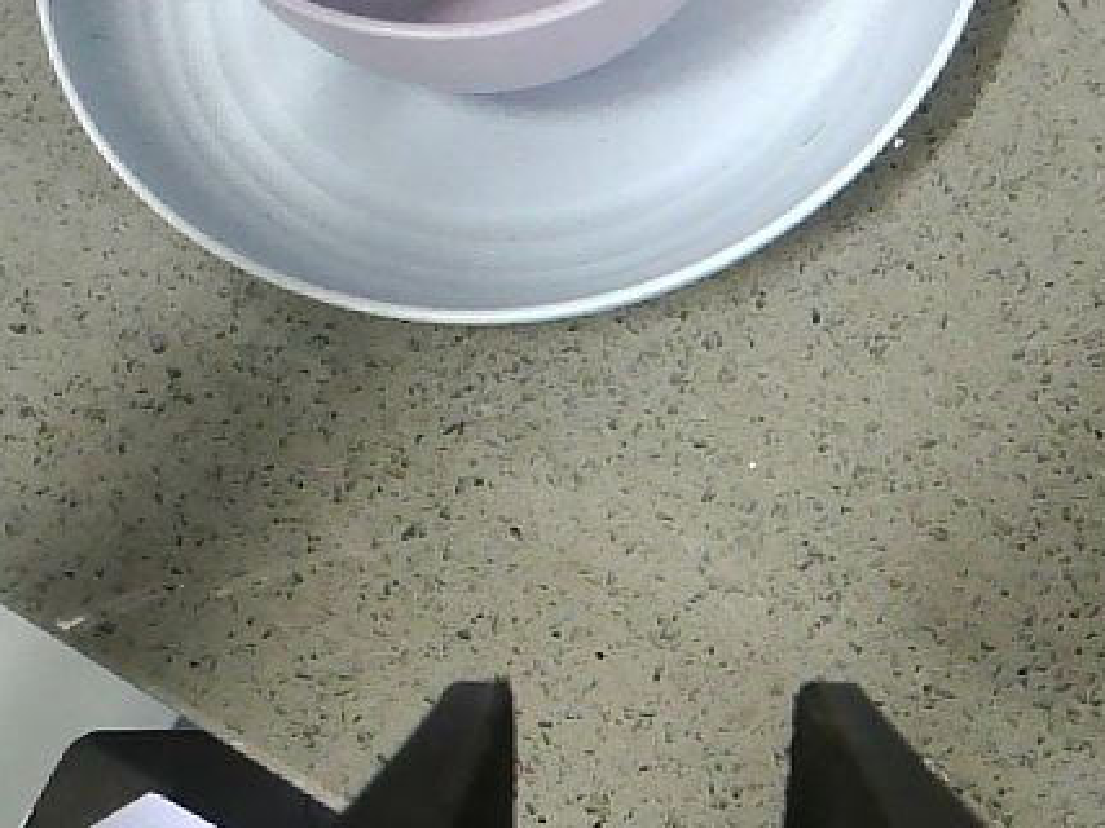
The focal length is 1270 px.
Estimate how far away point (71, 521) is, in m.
0.28
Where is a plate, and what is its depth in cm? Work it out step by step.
Position in the image: (593, 192)
Opposite edges: (68, 99), (919, 99)
Apparent size = 919 - 68 = 851 px
Real size: about 18.3 cm
Depth = focal length * real size / apparent size = 1270 * 18.3 / 851 = 27.3 cm
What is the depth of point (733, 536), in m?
0.27
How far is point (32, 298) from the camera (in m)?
0.30
